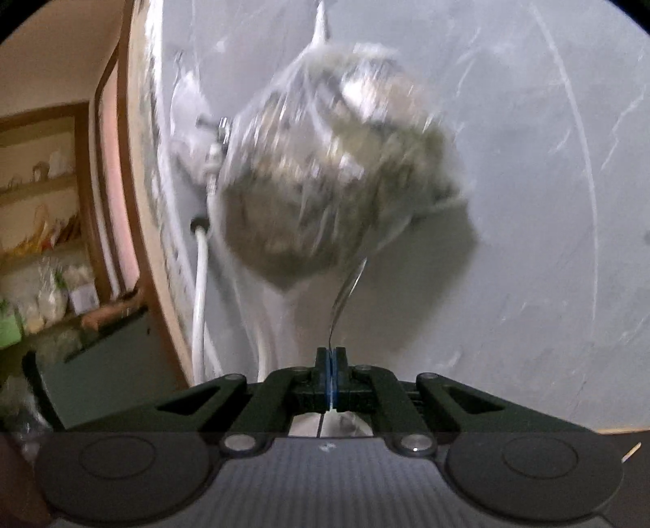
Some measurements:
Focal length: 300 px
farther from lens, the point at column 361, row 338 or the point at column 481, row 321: the point at column 361, row 338
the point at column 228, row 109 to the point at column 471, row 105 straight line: 41.8 centimeters
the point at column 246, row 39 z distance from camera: 40.3 centimeters
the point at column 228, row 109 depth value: 46.9 centimeters
